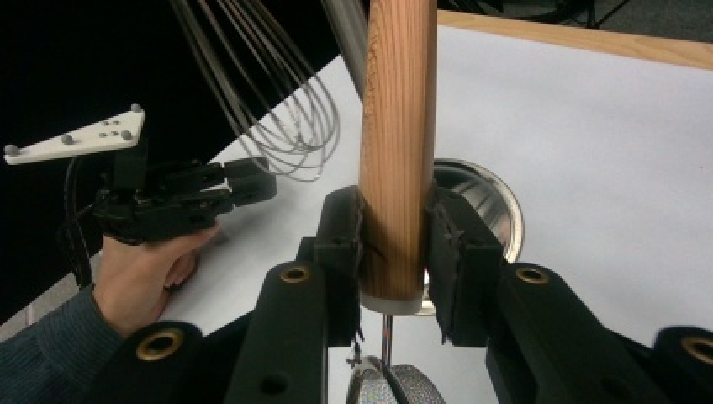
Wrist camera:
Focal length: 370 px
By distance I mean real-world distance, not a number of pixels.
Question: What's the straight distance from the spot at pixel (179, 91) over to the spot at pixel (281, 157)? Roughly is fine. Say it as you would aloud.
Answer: Eight hundred twenty-seven millimetres

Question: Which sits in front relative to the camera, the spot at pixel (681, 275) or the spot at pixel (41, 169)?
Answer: The spot at pixel (681, 275)

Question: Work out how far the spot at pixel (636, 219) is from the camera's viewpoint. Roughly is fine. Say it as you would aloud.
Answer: Two hundred forty-nine millimetres

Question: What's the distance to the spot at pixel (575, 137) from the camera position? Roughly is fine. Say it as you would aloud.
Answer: Three hundred six millimetres

